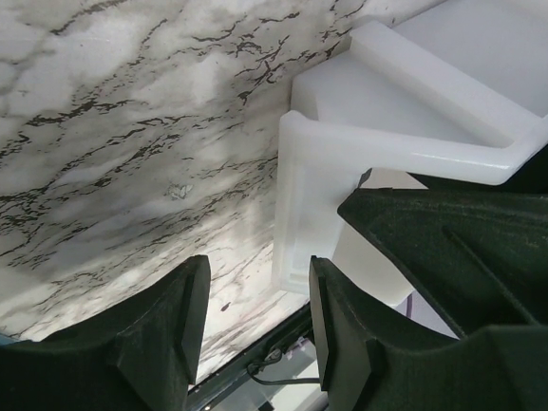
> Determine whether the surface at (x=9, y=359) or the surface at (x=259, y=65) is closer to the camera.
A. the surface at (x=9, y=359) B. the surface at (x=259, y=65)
A
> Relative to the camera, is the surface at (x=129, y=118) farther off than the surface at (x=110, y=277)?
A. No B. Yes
A
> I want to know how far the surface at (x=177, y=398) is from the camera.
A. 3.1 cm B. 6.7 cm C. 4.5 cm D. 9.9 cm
D
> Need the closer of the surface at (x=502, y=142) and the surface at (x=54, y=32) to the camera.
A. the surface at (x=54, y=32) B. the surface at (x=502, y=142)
A
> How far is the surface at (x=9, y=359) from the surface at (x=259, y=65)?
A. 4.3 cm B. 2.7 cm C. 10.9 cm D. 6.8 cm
C
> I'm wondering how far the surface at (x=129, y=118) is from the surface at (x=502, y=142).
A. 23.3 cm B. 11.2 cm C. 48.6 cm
B
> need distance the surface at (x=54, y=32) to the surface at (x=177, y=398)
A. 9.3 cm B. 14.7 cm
A
